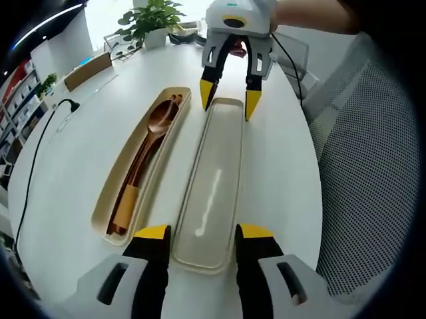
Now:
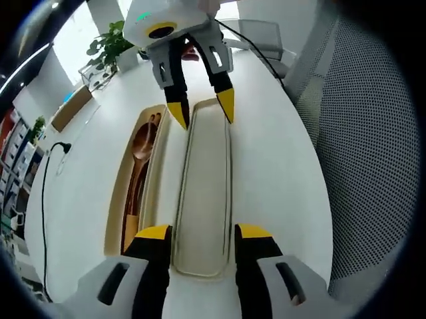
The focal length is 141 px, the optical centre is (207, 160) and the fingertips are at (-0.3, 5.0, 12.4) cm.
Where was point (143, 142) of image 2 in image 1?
[161, 117]
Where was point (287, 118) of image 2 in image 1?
[299, 133]
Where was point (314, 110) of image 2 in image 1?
[324, 134]
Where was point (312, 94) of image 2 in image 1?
[325, 122]
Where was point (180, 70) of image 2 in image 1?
[223, 60]
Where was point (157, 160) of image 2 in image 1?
[170, 140]
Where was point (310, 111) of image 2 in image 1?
[320, 134]
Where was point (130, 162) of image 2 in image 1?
[142, 134]
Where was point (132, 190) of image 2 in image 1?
[138, 161]
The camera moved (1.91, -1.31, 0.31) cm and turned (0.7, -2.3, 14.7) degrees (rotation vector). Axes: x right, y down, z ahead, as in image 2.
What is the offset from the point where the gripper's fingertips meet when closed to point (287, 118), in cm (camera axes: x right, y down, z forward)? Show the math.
Same point in image 1: (299, 133)
Lens distortion: too large to triangulate
Estimated depth ≈ 18.3 cm
Right of the camera ≈ 12.3 cm
Down from the camera ≈ -6.4 cm
Offset = (right, down, depth) - fingertips = (12.3, -6.4, 18.3) - (-0.3, 5.0, 12.4) = (12.6, -11.4, 5.9) cm
Between the fingers? no
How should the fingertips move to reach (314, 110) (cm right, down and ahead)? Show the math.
Same point in image 1: (324, 134)
Lens distortion: too large to triangulate
Estimated depth ≈ 17.6 cm
Right of the camera ≈ 18.2 cm
Down from the camera ≈ -8.4 cm
Offset = (right, down, depth) - fingertips = (18.2, -8.4, 17.6) - (-0.3, 5.0, 12.4) = (18.5, -13.4, 5.2) cm
Between the fingers? no
